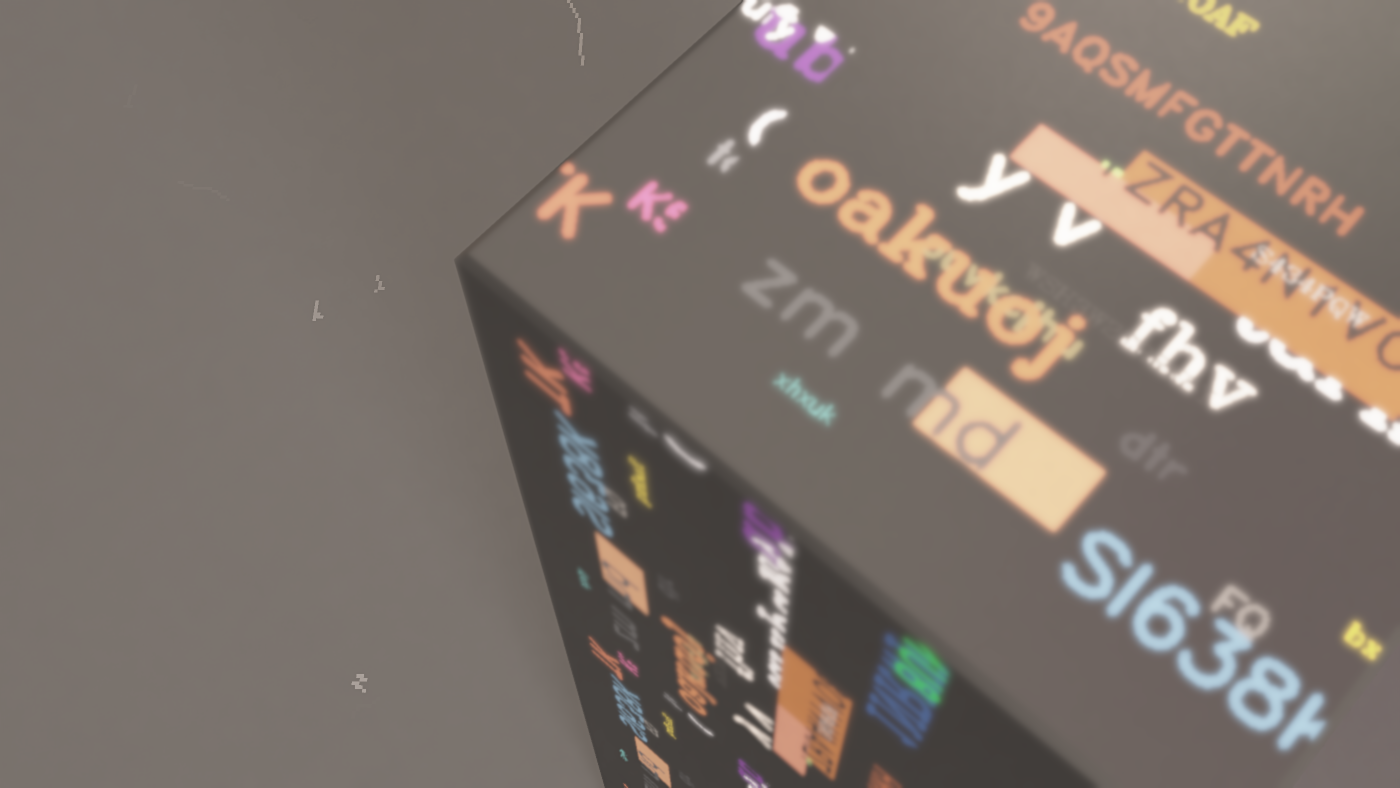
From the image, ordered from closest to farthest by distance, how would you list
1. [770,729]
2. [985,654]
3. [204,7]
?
[985,654]
[770,729]
[204,7]

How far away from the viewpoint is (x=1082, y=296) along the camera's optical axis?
12.5 cm

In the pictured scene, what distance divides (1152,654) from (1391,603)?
1.7 cm

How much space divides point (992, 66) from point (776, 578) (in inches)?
1.76

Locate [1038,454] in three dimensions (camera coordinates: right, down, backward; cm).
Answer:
(2.4, 0.4, -11.9)

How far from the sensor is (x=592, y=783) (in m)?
0.309

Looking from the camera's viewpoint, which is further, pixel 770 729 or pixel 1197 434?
pixel 770 729

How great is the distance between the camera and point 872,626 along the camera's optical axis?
0.392ft

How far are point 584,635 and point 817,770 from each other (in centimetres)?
4.5

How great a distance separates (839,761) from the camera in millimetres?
155

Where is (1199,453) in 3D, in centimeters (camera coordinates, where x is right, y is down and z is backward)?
(3.6, 0.4, -11.9)

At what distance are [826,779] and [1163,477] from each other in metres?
0.059

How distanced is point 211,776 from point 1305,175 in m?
0.244

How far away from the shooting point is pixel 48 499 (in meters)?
0.336

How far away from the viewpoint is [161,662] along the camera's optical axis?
1.053 feet

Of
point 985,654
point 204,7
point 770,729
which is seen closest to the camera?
point 985,654

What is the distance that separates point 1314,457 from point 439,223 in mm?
268

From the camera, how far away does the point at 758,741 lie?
17.3 cm

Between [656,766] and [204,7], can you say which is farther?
[204,7]

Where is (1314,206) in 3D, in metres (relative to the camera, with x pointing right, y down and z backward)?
(0.047, -0.014, -0.128)

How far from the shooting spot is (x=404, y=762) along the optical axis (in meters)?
0.312

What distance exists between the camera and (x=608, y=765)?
262 millimetres

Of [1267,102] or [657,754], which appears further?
[657,754]
